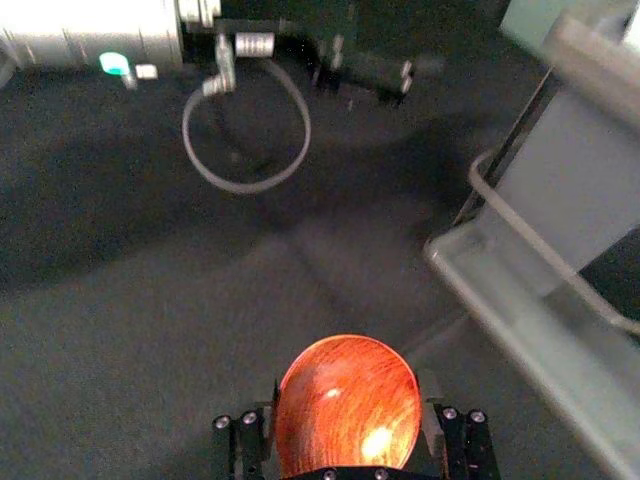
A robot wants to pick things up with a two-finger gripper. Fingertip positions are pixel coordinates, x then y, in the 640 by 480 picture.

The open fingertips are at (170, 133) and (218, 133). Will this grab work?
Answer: Yes

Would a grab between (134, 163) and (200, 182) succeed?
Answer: No

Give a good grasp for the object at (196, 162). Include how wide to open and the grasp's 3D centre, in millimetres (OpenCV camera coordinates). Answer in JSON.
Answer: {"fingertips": [[191, 172], [194, 111]], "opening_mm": 65, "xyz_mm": [-98, -78, 305]}

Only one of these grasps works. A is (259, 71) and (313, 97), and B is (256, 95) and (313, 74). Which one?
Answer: B

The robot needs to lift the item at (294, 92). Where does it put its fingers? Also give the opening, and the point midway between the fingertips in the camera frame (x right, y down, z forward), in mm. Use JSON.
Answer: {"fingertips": [[268, 89], [303, 76]], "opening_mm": 37, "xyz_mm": [-30, -144, 357]}

